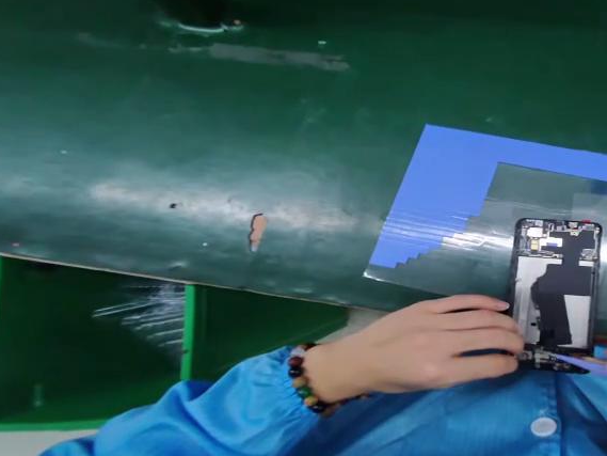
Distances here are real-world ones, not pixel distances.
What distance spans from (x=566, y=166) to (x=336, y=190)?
0.714 ft

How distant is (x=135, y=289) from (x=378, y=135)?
0.696m

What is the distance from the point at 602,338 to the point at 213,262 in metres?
0.372

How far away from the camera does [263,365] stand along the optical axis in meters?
0.297

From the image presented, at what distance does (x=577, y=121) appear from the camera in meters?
0.243

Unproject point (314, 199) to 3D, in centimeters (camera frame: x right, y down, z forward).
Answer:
(1.0, -3.6, 34.9)

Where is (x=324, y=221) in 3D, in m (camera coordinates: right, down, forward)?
(0.018, -0.008, 0.340)

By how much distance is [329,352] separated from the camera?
0.280 meters

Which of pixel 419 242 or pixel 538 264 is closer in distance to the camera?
pixel 538 264

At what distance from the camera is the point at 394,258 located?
300mm

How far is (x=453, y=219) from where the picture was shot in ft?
0.925

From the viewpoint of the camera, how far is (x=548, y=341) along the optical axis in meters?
0.218

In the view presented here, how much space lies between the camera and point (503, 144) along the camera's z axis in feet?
0.892

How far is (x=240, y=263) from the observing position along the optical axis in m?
0.373

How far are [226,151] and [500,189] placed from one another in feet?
0.896

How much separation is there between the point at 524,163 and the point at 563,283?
0.150 metres

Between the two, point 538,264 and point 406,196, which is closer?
point 538,264

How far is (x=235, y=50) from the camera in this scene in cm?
43.0

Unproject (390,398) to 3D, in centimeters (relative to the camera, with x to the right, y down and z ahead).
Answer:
(7.8, 23.1, 33.3)

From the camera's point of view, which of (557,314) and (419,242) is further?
(419,242)

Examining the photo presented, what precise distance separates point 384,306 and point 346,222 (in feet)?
0.355
